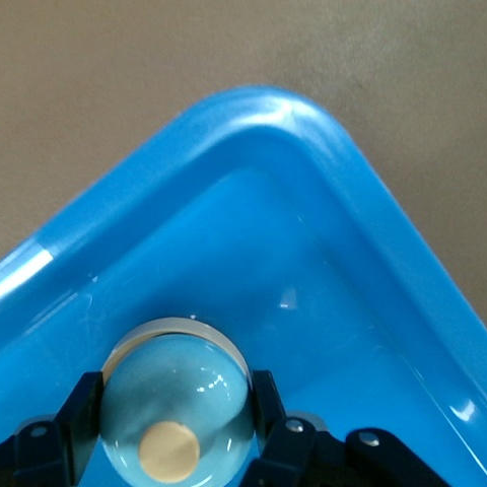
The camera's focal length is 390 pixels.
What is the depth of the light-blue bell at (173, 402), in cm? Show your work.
True size ≈ 5.2 cm
Edge pixels: (101, 402), (251, 402)
Size in pixels = 251 − 101 = 150 px
Distance = focal length × true size ÷ size in pixels = 390 × 5.2 ÷ 150 = 13.5 cm
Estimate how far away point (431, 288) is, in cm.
12.8
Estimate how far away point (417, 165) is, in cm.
15.5
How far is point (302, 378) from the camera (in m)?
0.165
